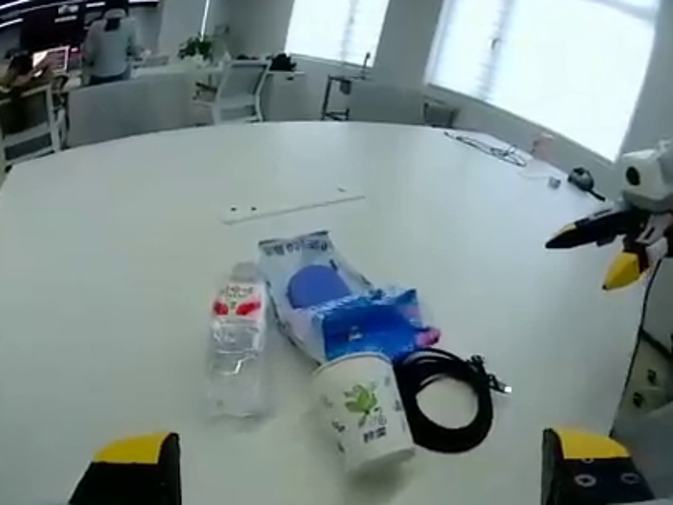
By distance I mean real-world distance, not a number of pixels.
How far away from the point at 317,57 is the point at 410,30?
143.3 cm

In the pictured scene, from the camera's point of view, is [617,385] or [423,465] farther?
[617,385]

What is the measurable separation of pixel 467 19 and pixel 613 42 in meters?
1.231

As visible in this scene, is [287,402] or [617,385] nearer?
[287,402]

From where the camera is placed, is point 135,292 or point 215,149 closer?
point 135,292

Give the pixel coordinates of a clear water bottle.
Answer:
(237,344)

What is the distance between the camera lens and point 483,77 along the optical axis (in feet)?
7.791

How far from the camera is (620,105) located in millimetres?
1616

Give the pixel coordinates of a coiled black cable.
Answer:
(443, 397)

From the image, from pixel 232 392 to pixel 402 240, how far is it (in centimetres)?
38.7

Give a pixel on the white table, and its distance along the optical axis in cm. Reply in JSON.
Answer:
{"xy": [85, 252], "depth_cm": 40.3}

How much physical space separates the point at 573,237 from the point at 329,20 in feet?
13.629

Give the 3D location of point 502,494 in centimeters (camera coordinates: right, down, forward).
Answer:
(13.9, 20.4, 22.2)

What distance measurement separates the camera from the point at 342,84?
296.6 centimetres

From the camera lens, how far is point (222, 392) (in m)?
0.253

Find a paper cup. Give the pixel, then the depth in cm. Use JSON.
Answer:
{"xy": [365, 405], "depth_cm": 23.0}

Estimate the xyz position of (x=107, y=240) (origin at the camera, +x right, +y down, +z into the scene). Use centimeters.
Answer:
(-33.4, -2.4, 43.2)

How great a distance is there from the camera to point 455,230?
638 mm

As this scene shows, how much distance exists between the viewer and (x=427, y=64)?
104.84 inches

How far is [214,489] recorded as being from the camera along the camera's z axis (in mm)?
203

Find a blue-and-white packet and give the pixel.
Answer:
(338, 299)

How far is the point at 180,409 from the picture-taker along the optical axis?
25.5 centimetres
